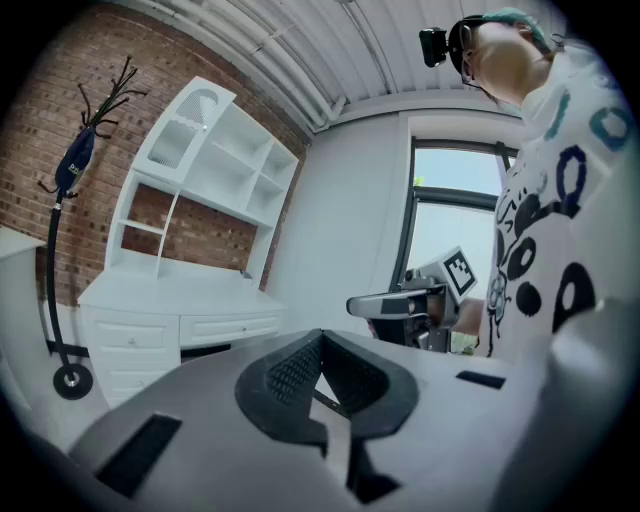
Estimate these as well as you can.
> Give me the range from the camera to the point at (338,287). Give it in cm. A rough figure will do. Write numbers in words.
one hundred nine centimetres
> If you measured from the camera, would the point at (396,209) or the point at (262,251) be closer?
the point at (396,209)
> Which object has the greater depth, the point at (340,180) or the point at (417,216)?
the point at (340,180)
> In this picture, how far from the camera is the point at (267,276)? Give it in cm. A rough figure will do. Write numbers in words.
one hundred fifty-four centimetres
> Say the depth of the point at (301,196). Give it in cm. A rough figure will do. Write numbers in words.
one hundred fifty-two centimetres
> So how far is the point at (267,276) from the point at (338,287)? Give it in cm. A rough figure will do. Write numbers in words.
eighty-two centimetres
